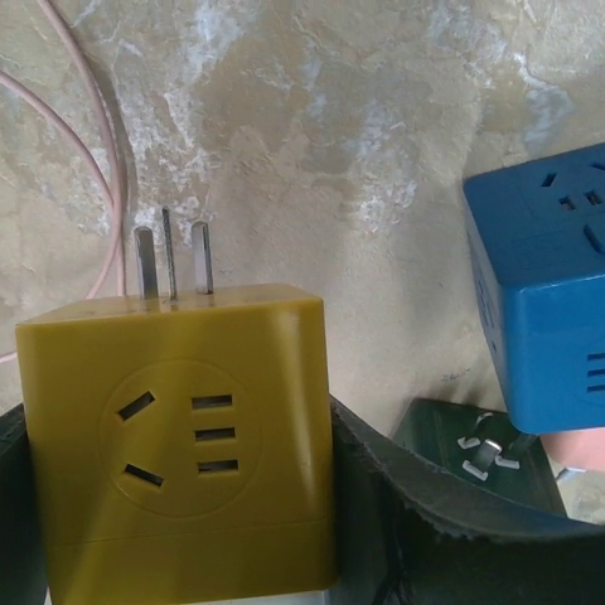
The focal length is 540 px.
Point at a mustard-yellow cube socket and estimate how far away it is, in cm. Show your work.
Pixel: (178, 435)
Endpoints: (33, 461), (331, 434)
Size in the image = √((331 - 33)² + (461 - 434)²) = 299 px
Real size ≈ 5.7 cm
Depth = focal length · real size / size in the image = 540 · 5.7 / 299 = 10.3 cm
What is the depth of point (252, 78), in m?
0.166
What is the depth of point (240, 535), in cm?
10.4
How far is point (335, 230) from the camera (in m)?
0.196
